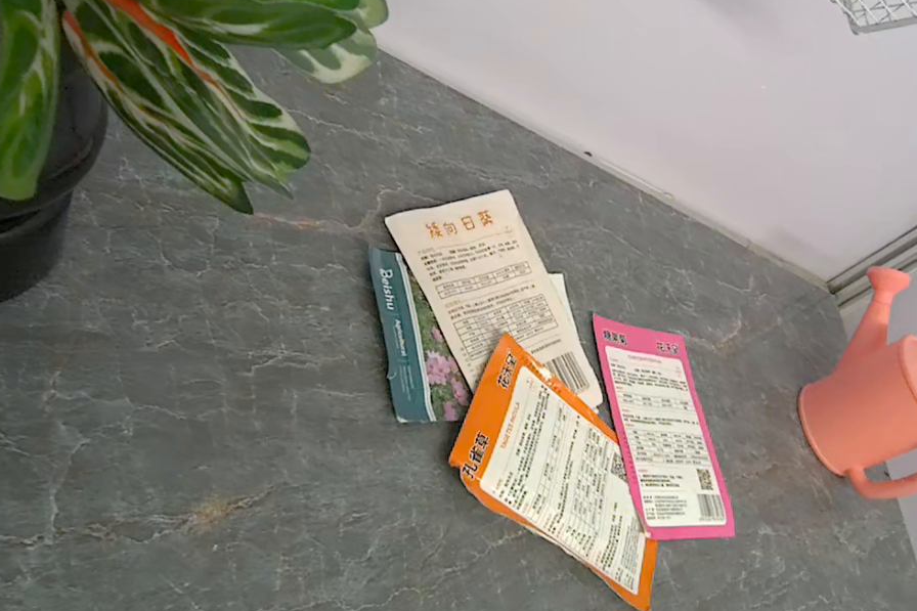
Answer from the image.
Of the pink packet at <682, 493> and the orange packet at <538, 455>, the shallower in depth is the orange packet.
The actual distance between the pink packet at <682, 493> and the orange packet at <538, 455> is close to 143 mm.
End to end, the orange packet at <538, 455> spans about 175 mm.
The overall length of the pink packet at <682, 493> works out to 169 mm.
